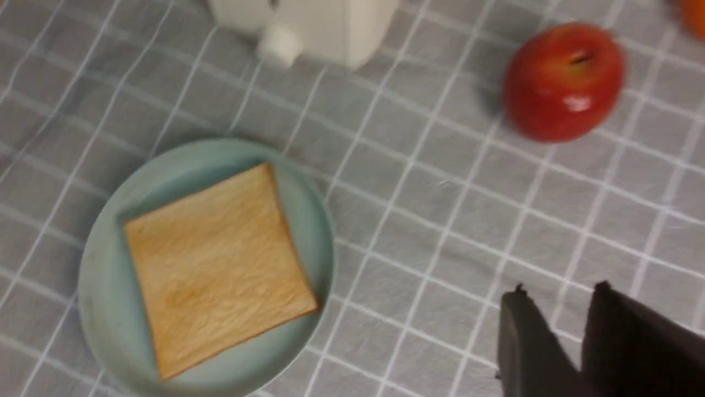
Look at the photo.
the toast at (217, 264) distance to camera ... 34.7cm
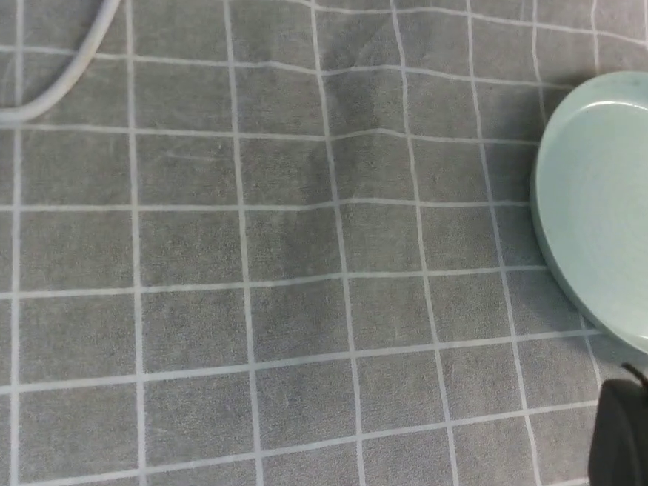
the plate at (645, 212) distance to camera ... 38.7cm
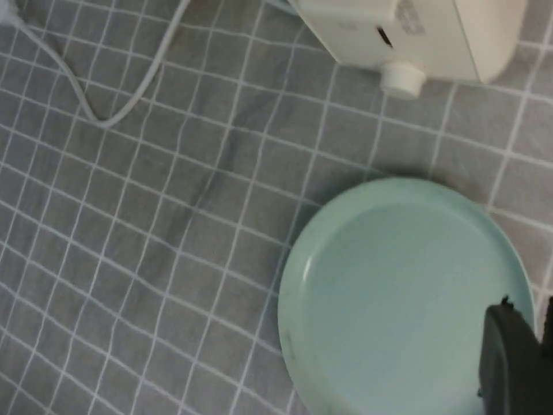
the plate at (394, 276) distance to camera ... 36.6cm
